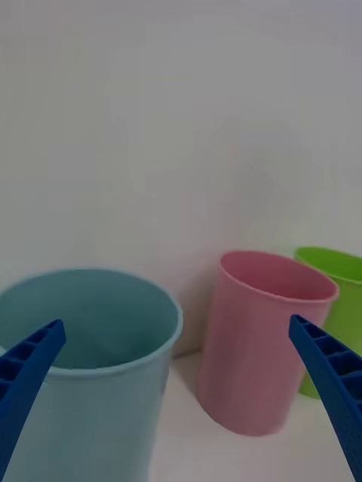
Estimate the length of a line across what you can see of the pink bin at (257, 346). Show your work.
Physical span ≈ 26.9 cm
Opposite edges: (218, 423), (287, 257)
Apparent span = sqrt((287 - 218)^2 + (423 - 257)^2) = 180 px
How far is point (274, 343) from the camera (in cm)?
36.2
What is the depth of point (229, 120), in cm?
42.1
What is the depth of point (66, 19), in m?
0.313
